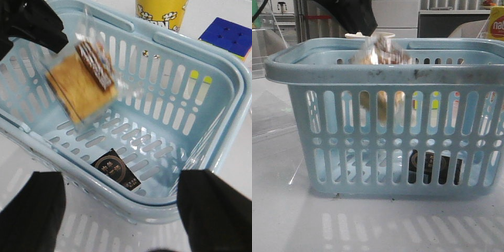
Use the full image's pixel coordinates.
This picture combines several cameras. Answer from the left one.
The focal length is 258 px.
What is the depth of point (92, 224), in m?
0.381
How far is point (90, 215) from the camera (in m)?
0.388
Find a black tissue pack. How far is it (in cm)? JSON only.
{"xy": [116, 168], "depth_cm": 39.3}
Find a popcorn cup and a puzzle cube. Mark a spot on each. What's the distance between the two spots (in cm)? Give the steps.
Popcorn cup: pixel (159, 10), depth ≈ 48.0 cm
Puzzle cube: pixel (227, 34), depth ≈ 49.1 cm
Offset in the image plane ≈ 13.6 cm
Depth offset = 49.1 - 48.0 = 1.1 cm
Distance = √(offset in the image plane² + depth offset²) = √(13.6² + 1.1²) = 13.6 cm
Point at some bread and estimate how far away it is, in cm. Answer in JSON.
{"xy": [83, 86], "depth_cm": 36.7}
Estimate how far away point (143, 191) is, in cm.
40.0
